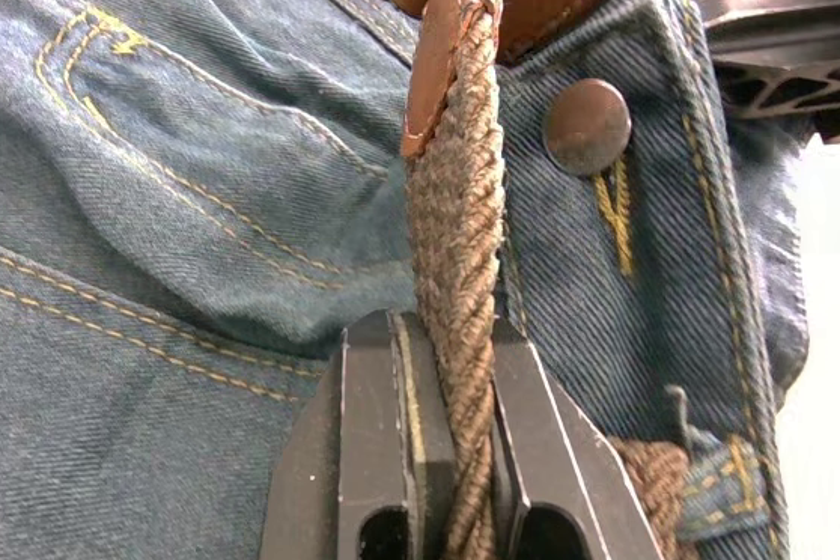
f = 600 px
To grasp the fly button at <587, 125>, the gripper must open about 0.015 metres.
